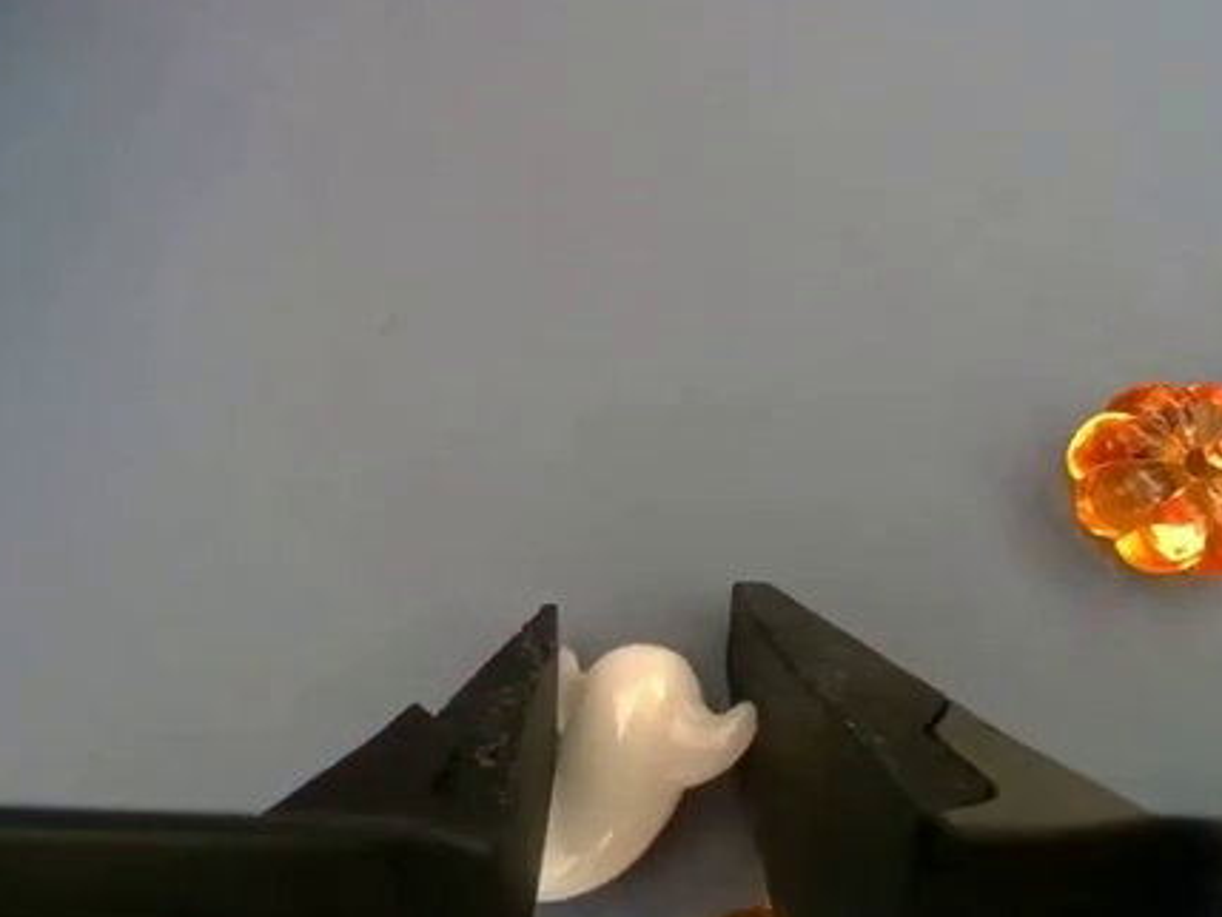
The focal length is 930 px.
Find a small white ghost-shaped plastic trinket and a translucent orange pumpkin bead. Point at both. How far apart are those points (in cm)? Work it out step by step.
Small white ghost-shaped plastic trinket: pixel (613, 761), depth ≈ 9.8 cm
Translucent orange pumpkin bead: pixel (1163, 482), depth ≈ 10.5 cm
Gap in the image plane ≈ 7.0 cm
Depth gap = 10.5 − 9.8 = 0.7 cm
Straight-line distance = √(gap in the image plane² + depth gap²) = √(7.0² + 0.7²) = 7.0 cm
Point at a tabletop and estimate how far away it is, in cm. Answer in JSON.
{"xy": [462, 320], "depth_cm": 12.8}
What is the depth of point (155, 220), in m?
0.14
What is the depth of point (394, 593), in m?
0.12
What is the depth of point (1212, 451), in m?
0.10
